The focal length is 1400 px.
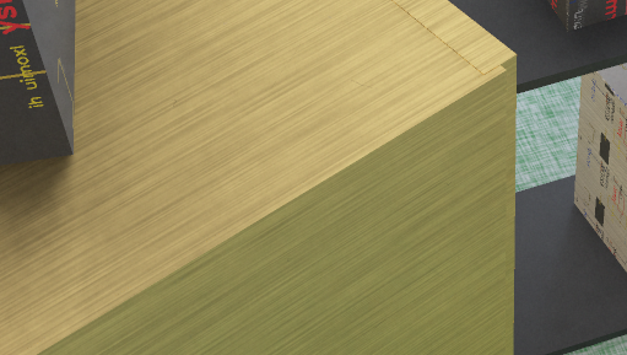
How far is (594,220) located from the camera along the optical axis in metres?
1.116

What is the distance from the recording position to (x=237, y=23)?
0.557m

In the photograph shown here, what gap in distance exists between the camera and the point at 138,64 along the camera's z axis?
0.547 m

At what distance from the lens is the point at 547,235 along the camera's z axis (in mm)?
1126

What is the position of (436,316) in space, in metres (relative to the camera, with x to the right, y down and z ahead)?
(0.053, 0.060, 0.603)

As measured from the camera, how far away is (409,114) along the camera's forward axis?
0.515 m

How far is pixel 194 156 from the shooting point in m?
0.511

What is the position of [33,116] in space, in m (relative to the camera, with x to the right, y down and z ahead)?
(-0.099, -0.022, 0.500)

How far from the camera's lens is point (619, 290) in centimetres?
108.2

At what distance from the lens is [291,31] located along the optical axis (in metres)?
0.551

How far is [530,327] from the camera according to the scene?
3.504 feet
